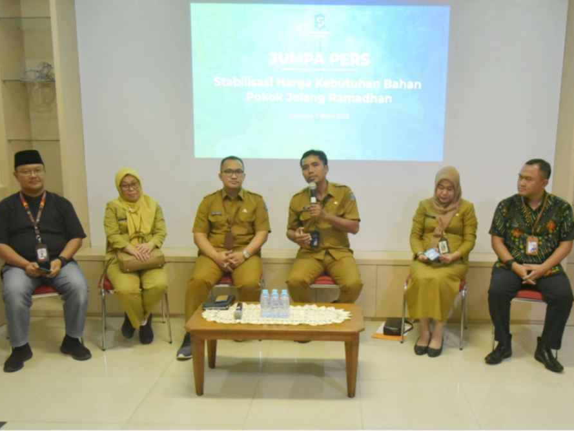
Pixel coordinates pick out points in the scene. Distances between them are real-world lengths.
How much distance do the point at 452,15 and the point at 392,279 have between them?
7.36ft

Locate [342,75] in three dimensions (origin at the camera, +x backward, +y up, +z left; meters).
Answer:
(-3.94, 1.19, -0.47)

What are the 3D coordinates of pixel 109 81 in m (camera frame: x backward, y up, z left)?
(-4.07, 1.16, 1.54)

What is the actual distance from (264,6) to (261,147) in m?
1.17

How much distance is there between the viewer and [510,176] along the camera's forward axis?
401 centimetres

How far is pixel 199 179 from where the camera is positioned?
4.18 m

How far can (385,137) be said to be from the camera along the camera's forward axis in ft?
13.1

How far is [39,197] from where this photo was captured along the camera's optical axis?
3.36m

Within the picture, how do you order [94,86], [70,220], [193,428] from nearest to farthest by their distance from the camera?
[193,428] → [70,220] → [94,86]

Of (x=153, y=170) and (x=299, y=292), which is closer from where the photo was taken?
(x=299, y=292)

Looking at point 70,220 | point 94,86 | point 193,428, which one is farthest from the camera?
point 94,86

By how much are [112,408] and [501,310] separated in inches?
99.4

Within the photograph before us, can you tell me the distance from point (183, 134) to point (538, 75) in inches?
120

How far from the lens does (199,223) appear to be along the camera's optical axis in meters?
3.62

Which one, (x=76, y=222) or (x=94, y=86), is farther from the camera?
(x=94, y=86)

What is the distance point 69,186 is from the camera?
3.93 metres

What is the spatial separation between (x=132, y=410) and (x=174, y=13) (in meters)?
3.11

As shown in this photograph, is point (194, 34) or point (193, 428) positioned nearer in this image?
point (193, 428)

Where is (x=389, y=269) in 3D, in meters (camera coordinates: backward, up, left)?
(-3.80, -0.44, -0.84)

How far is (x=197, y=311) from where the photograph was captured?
9.60ft

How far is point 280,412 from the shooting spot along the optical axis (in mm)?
2558

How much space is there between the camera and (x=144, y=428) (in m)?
2.42

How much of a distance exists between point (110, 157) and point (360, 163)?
2225 millimetres
